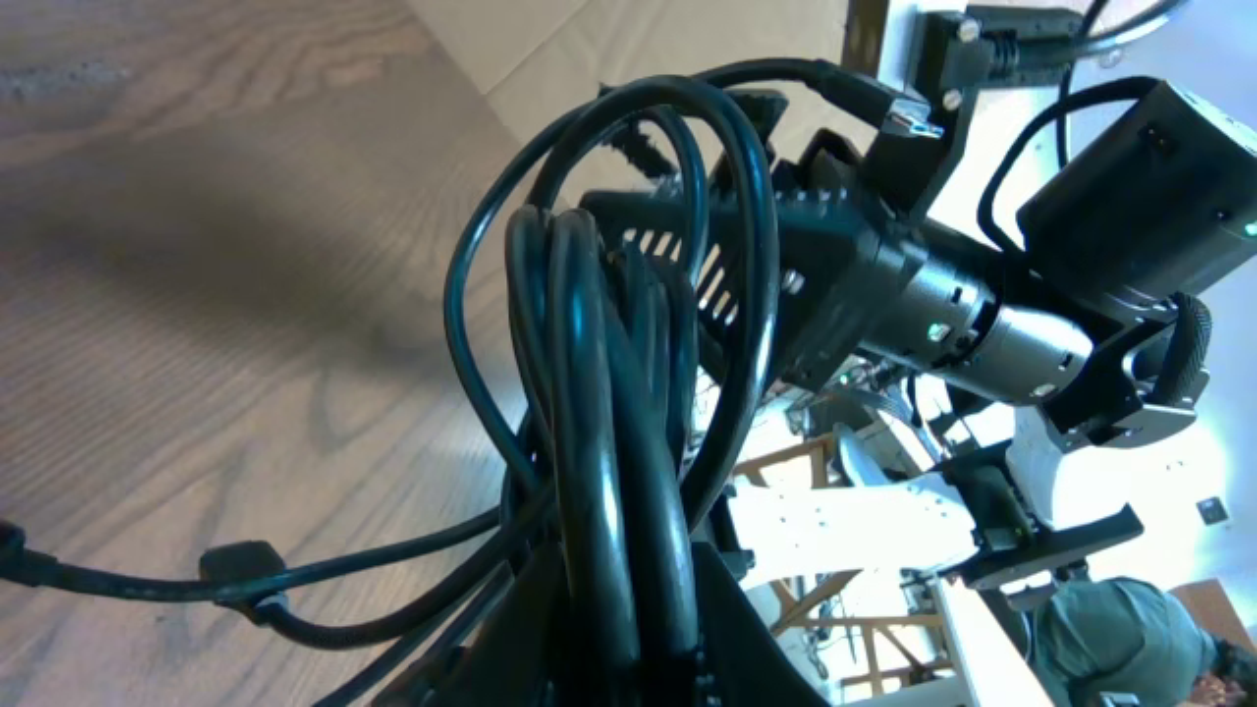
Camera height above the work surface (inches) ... 13.8
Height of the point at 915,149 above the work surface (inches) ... 14.4
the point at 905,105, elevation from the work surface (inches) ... 14.6
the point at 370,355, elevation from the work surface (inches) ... 0.0
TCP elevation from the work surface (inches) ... 11.6
